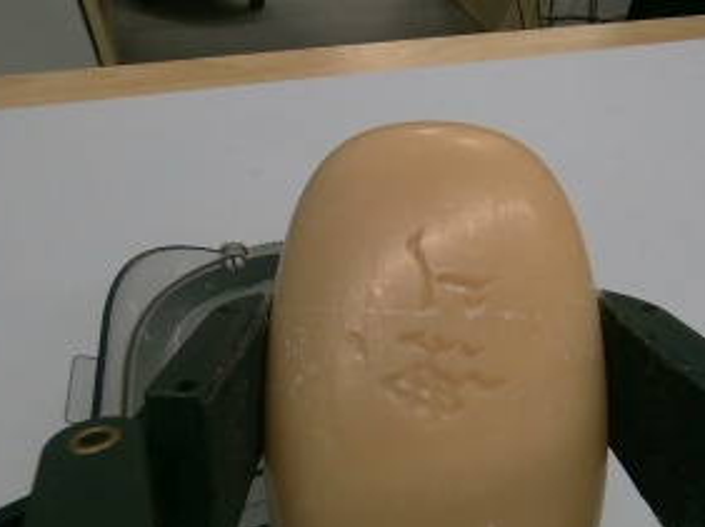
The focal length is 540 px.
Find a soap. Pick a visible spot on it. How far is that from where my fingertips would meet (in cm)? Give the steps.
Where the fingertips would meet: at (421, 336), depth ≈ 11.4 cm
Soap: at (436, 393), depth ≈ 7.7 cm
Ahead = object depth - fingertip depth = 7.7 - 11.4 = -3.7 cm
Right of the fingertips ≈ -0.1 cm
Down from the fingertips ≈ 0.6 cm
Distance = sqrt(ahead^2 + right^2 + down^2) = sqrt((-3.7)^2 + (-0.1)^2 + 0.6^2) = 3.7 cm
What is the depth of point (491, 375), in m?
0.08
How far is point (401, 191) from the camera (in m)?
0.09
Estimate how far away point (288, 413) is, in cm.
8.1
